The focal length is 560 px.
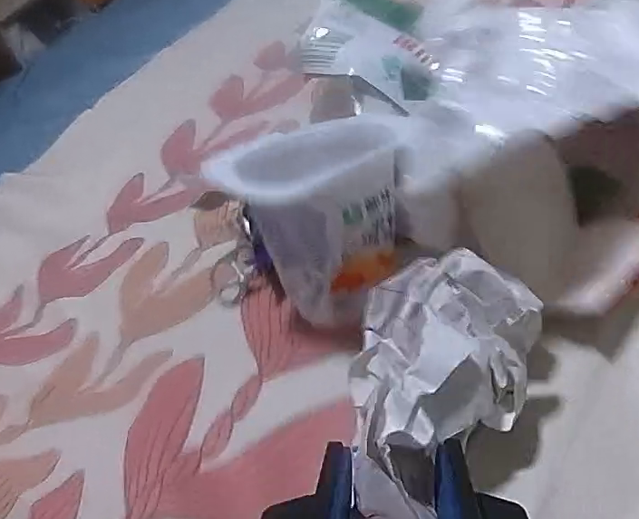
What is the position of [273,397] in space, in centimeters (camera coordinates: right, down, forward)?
(-1.6, 4.6, 18.2)

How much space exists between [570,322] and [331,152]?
9.1cm

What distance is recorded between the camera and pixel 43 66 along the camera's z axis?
1.236 meters

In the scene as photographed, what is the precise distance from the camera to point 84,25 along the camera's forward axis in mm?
1437

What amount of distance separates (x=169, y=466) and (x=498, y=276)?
12.2 cm

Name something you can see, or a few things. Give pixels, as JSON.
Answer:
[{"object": "bag", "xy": [570, 62]}, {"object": "green-and-white wrapper", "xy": [362, 40]}]

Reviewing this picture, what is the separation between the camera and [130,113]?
59.0 centimetres

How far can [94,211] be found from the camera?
43.4 cm

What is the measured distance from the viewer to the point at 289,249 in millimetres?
168

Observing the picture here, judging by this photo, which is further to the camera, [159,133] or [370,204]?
[159,133]

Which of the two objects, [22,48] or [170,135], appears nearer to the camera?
[170,135]

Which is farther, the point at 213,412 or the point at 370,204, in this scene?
the point at 213,412

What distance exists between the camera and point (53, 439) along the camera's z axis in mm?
217

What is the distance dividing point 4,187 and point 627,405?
0.672 m

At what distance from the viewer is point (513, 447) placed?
133 millimetres

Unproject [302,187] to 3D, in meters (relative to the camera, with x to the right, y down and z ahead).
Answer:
(-0.005, -0.021, 0.160)

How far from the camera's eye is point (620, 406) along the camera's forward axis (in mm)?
131

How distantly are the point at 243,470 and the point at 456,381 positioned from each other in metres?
0.078
